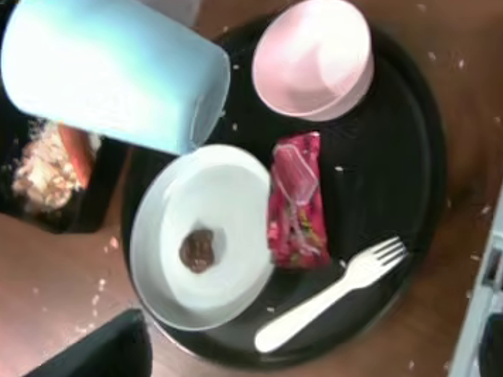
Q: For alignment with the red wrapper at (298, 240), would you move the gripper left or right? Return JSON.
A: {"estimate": "left"}
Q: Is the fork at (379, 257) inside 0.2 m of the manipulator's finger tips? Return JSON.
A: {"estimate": false}
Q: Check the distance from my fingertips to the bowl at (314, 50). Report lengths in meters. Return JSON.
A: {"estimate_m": 0.42}
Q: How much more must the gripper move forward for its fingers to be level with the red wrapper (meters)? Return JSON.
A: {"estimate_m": 0.27}
